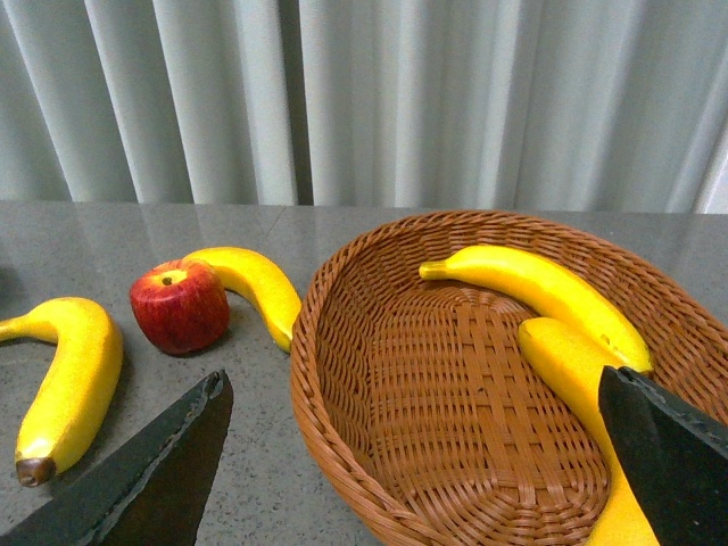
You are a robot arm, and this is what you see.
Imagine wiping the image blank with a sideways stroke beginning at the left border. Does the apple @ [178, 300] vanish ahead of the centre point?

yes

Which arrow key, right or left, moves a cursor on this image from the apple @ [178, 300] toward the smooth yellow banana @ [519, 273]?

right

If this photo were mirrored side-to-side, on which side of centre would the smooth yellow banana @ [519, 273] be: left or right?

left

